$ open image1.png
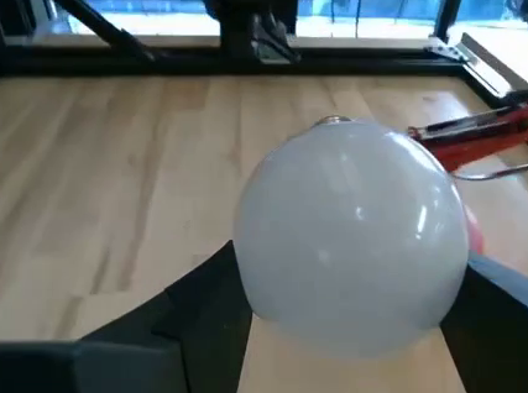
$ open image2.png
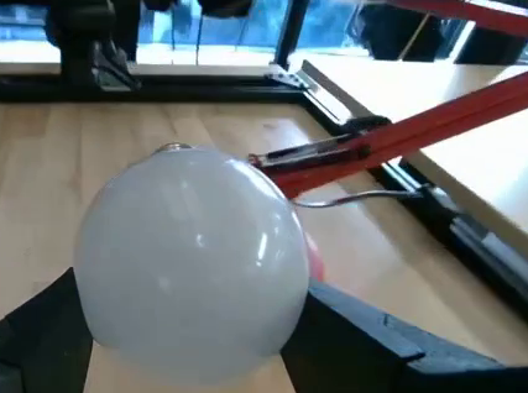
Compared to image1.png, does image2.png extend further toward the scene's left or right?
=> right
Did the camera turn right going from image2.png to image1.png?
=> no
